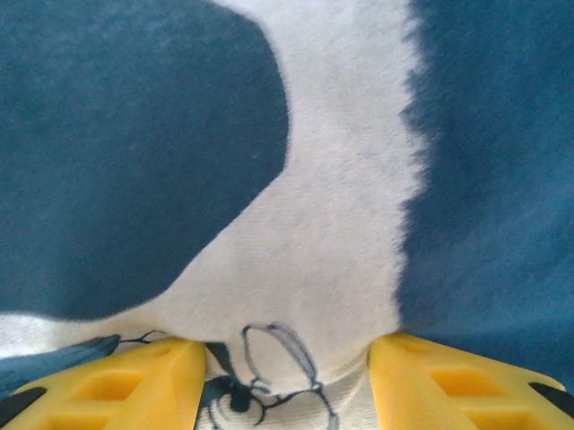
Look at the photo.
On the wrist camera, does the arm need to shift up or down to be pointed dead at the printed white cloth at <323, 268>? up
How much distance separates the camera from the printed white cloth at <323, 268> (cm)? 7.8
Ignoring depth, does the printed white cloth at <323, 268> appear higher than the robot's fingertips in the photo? yes
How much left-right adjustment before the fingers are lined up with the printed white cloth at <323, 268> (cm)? right by 0.8
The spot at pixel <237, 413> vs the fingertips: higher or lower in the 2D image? lower
